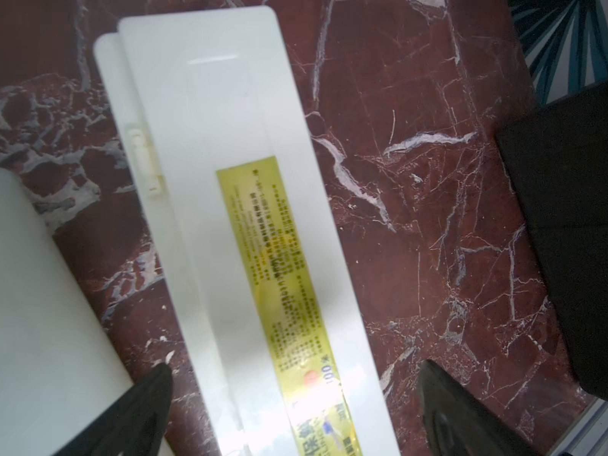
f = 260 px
Q1. side-to-side offset of the label seen at x=253, y=190 from fingertips
A1. Left: 2.0 cm

Q2. Say the depth of the milky plastic wrap roll seen at x=27, y=372.
A2. 12.2 cm

Q3. Q: lateral offset of the milky plastic wrap roll seen at x=27, y=372 from the end effector's fingertips.
A3. Left: 12.8 cm

Q4. How far should the end effector advance along its axis to be level with the label seen at x=253, y=190?
A4. 5.6 cm

Q5. As viewed from the wrist camera, by how much is the milky plastic wrap roll seen at x=27, y=372 above or below the gripper's line?
A5. Down: 2.6 cm

